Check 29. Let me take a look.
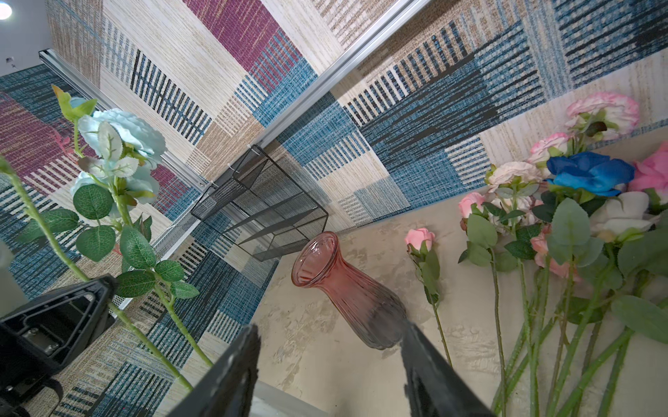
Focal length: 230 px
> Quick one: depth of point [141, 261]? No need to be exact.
26 centimetres.
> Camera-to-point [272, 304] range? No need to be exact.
I'd say 80 centimetres.
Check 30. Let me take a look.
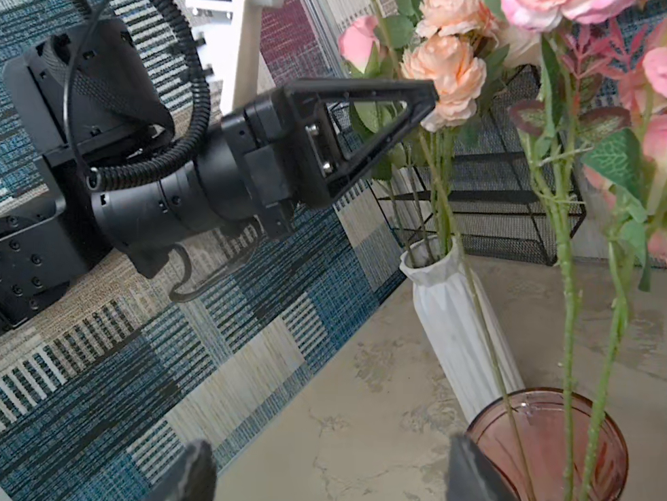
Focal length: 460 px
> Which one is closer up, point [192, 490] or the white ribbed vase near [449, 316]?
Point [192, 490].
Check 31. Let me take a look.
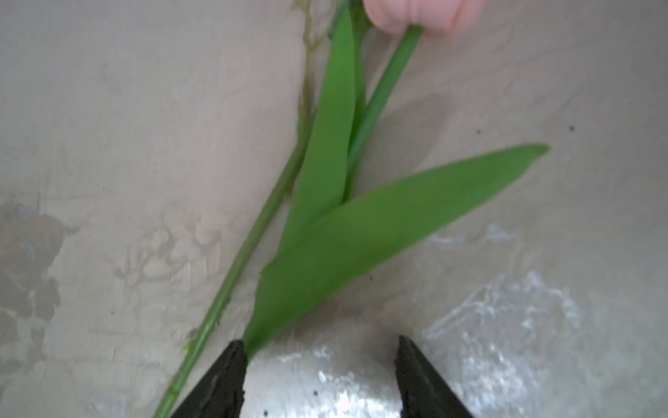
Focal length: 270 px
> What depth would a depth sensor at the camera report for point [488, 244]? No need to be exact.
Depth: 10 centimetres.
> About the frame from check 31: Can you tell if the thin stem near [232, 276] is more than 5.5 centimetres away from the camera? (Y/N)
Y
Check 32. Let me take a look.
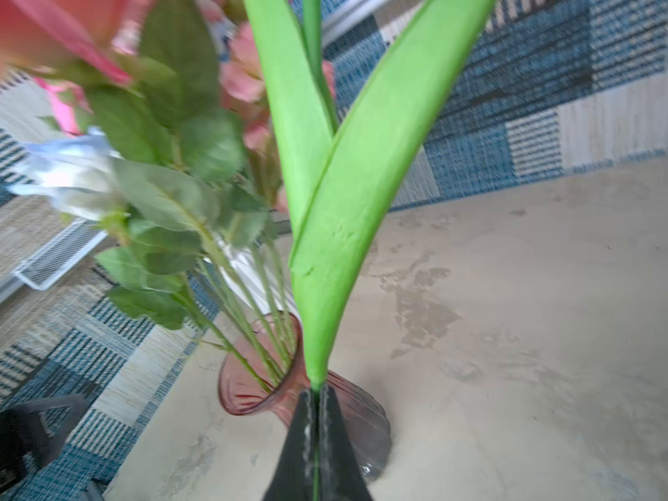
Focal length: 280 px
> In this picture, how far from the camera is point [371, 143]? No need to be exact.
It's roughly 7 centimetres from the lens.
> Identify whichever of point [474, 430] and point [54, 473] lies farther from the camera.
Looks like point [54, 473].
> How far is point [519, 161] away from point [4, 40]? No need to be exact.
65 centimetres or so.
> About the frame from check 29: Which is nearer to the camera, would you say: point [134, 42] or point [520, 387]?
Point [520, 387].
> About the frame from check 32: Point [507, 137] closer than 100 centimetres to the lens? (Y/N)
Y
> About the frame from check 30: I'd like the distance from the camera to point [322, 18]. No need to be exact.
Approximately 89 centimetres.
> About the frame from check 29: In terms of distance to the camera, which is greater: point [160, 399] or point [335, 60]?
Point [160, 399] is the farther one.
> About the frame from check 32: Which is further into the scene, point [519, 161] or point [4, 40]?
Point [519, 161] is further away.
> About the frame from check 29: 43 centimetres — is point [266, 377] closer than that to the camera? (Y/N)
N
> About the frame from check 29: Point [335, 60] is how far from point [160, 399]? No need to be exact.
Somewhere around 96 centimetres.
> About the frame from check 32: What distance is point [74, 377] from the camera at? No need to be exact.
The depth is 60 centimetres.
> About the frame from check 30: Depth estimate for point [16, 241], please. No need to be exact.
About 25 centimetres from the camera.
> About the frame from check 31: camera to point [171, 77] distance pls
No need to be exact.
Depth: 11 centimetres.
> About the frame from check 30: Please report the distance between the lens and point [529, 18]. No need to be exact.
21 centimetres, roughly.
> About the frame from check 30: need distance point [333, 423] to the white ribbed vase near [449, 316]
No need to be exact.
The distance is about 33 centimetres.
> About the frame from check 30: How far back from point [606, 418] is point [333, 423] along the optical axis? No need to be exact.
45 centimetres.
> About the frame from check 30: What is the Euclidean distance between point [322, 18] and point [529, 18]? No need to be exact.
approx 76 centimetres
